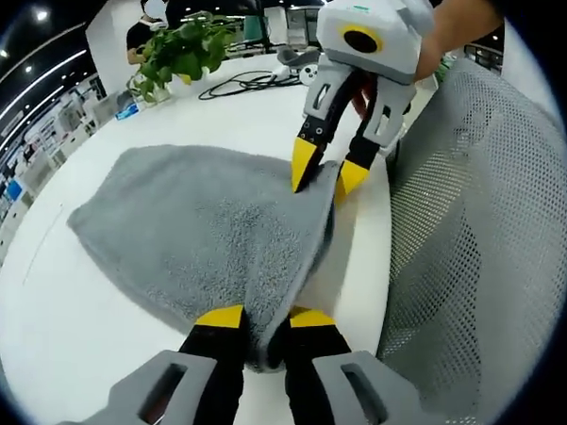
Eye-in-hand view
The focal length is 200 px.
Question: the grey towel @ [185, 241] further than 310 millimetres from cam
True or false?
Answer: false

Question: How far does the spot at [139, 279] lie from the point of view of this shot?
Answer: 132 millimetres

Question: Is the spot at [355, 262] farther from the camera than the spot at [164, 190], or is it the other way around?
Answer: the spot at [164, 190]

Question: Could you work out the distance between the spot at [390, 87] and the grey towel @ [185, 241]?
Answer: 219 millimetres

